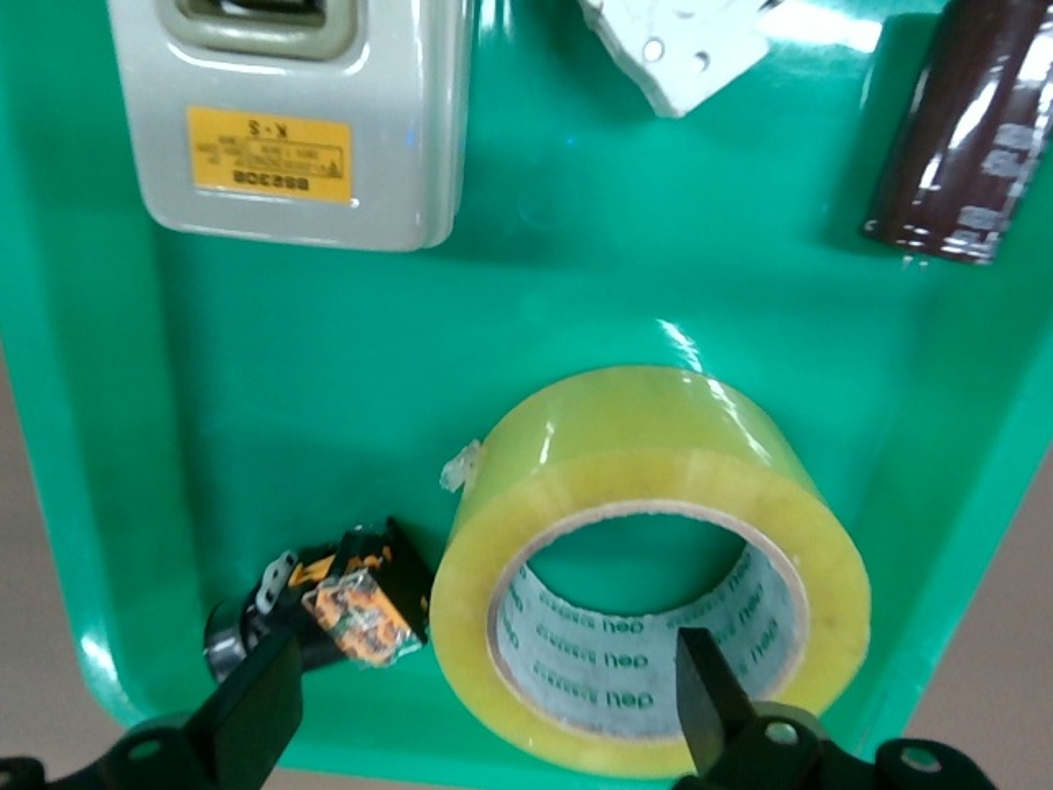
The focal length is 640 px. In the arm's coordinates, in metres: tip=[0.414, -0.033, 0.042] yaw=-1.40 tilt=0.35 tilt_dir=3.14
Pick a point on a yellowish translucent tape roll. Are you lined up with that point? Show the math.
Yellowish translucent tape roll: at (568, 682)
Spot straight below the gripper: (492, 640)
Gap right in the picture ≈ 0.020 m
Gap up in the picture ≈ -0.032 m
Picture right, in the arm's axes = (cos(yaw), sin(yaw)) = (cos(-1.40), sin(-1.40)) = (0.170, -0.985)
Picture up, in the arm's axes = (-sin(yaw), cos(yaw)) = (0.985, 0.170)
Move = gap right × picture right + gap up × picture up = 0.020 × (0.170, -0.985) + (-0.032) × (0.985, 0.170) = (-0.028, -0.025) m
Goal = tip + move = (0.414, -0.033) + (-0.028, -0.025) = (0.386, -0.058) m
Distance to move = √((-0.028)² + (-0.025)²) = 0.038 m
Lined up (within 0.02 m)? 0.038 ≥ 0.02, so no
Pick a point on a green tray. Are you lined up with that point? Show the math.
Green tray: at (232, 399)
Spot straight below the gripper: (492, 640)
Gap right in the picture ≈ -0.082 m
Gap up in the picture ≈ 0.046 m
Picture right, in the arm's axes = (cos(yaw), sin(yaw)) = (cos(-1.40), sin(-1.40)) = (0.170, -0.985)
Picture up, in the arm's axes = (-sin(yaw), cos(yaw)) = (0.985, 0.170)
Move = gap right × picture right + gap up × picture up = -0.082 × (0.170, -0.985) + 0.046 × (0.985, 0.170) = (0.031, 0.089) m
Goal = tip + move = (0.414, -0.033) + (0.031, 0.089) = (0.445, 0.056) m
Distance to move = √(0.031² + 0.089²) = 0.094 m
Lined up (within 0.02 m)? 0.094 ≥ 0.02, so no
